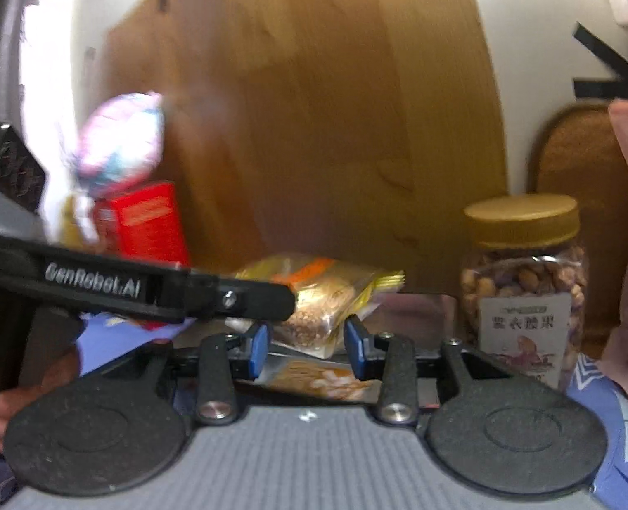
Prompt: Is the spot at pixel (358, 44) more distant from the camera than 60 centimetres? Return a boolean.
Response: false

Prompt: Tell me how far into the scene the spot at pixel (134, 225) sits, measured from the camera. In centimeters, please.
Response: Somewhere near 34.9 centimetres.

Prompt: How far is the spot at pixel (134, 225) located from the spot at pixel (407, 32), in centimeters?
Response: Straight line: 37.7 centimetres.

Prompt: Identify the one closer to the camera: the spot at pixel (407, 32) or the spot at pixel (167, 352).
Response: The spot at pixel (167, 352) sits closer.

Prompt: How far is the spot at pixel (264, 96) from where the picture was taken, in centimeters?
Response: Roughly 29.3 centimetres.

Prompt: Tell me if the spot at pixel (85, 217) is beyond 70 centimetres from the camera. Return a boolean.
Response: false

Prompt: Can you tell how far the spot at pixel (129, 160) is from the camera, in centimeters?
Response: It's roughly 33.3 centimetres from the lens.

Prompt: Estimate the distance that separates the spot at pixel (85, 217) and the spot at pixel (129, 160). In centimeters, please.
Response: About 9.7 centimetres apart.

